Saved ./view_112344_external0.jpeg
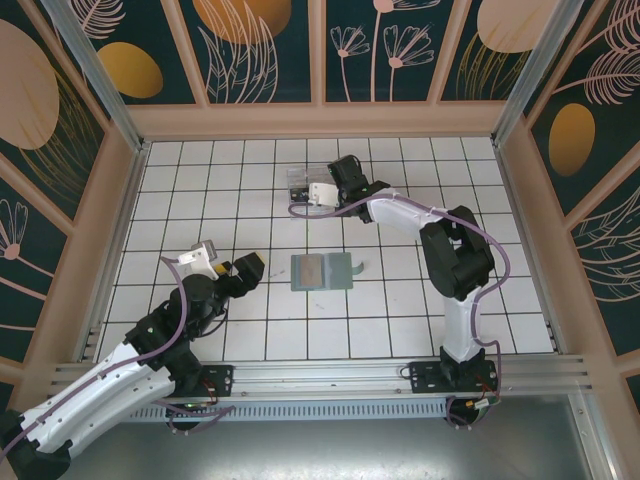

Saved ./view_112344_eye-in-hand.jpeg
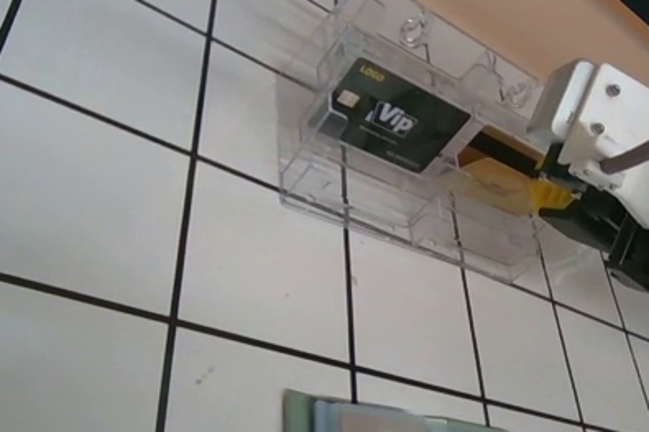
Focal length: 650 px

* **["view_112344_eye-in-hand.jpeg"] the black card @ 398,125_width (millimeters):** 53
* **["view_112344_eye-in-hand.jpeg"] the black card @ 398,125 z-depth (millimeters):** 398
